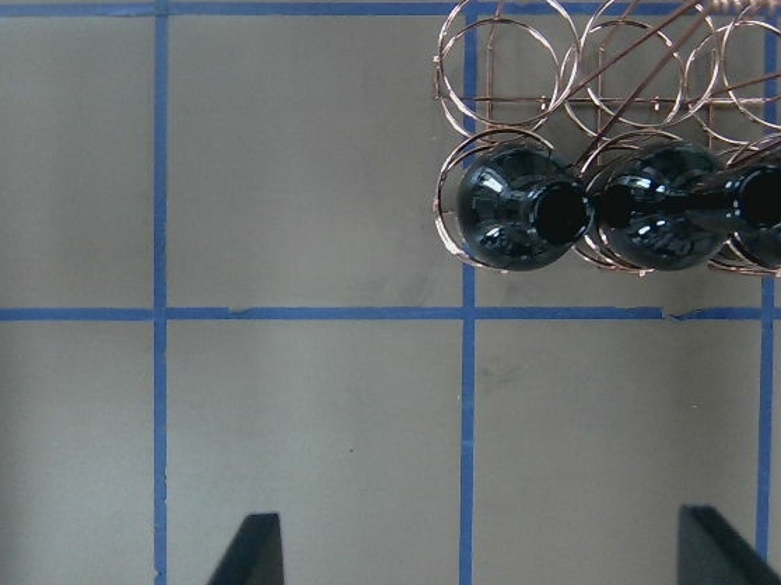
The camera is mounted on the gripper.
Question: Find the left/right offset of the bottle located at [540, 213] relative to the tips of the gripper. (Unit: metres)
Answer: right 0.03

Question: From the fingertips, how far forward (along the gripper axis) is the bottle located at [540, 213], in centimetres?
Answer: 11

